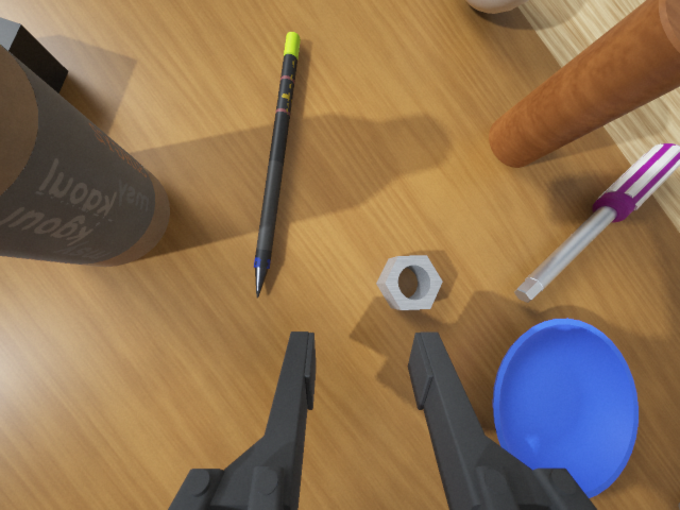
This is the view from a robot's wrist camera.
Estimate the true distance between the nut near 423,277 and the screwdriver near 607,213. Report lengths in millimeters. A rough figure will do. 119
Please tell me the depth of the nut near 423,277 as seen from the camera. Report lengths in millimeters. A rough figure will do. 141
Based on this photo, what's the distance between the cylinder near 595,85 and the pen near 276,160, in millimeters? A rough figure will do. 136
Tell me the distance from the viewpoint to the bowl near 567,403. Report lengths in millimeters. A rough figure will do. 152
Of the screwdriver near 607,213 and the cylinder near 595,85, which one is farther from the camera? screwdriver
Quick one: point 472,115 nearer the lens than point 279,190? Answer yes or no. no
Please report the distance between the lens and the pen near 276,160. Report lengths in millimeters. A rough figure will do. 134
